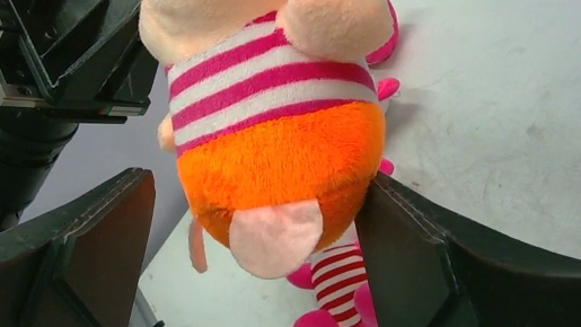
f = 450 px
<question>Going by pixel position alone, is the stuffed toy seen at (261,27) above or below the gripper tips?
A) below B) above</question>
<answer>B)</answer>
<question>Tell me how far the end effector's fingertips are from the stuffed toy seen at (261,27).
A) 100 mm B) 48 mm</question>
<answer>B)</answer>
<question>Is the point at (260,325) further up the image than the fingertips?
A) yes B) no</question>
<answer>B)</answer>
